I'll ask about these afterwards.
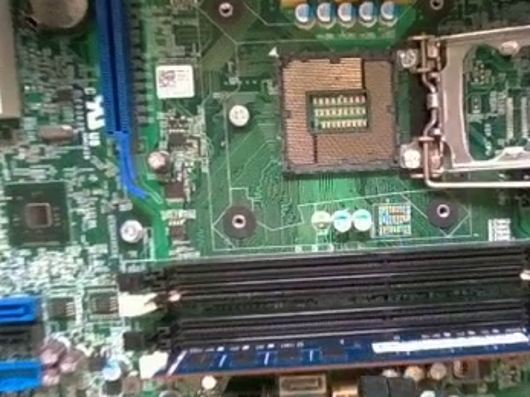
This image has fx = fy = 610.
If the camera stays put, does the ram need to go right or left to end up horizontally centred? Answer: left
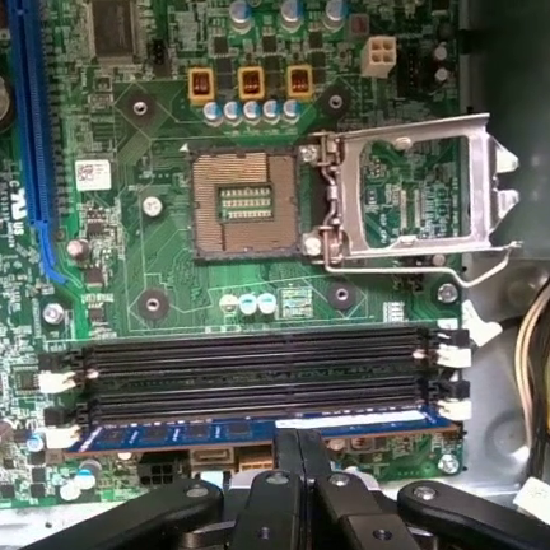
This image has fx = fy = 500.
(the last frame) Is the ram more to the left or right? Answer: left
